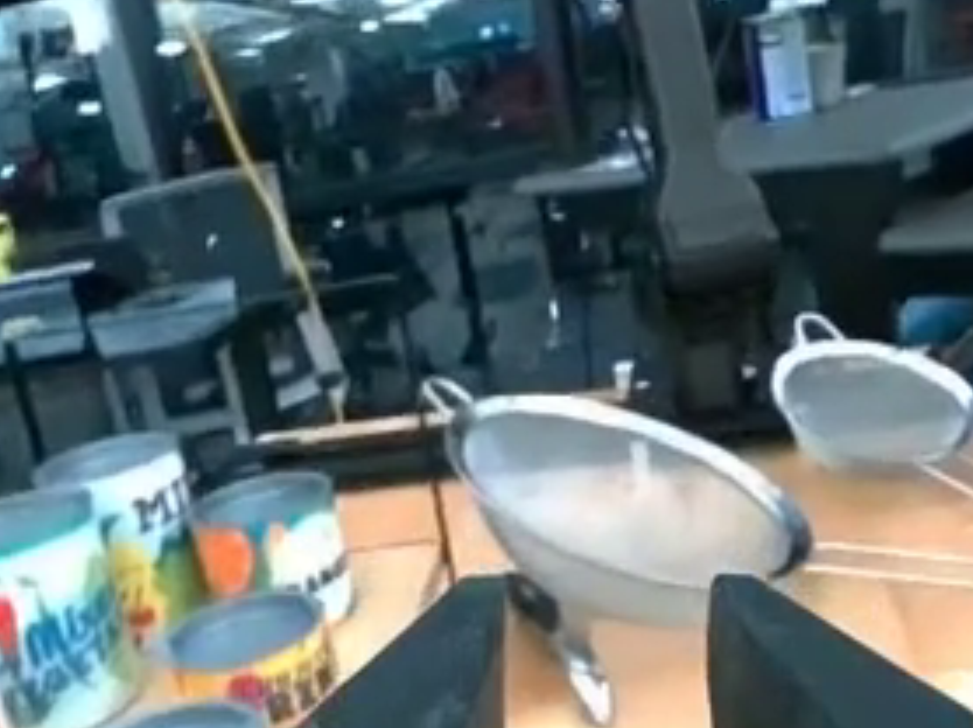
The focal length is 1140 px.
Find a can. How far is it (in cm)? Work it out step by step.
Position in the image: (264, 519)
Edges: (203, 566), (340, 539)
Size in the image = √((340 − 203)² + (566 − 539)²) = 140 px
Physical size ≈ 5.9 cm
Distance = focal length × physical size / size in the image = 1140 × 5.9 / 140 = 48.0 cm
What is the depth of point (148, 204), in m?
2.622
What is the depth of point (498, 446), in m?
0.567
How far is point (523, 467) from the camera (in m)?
0.567
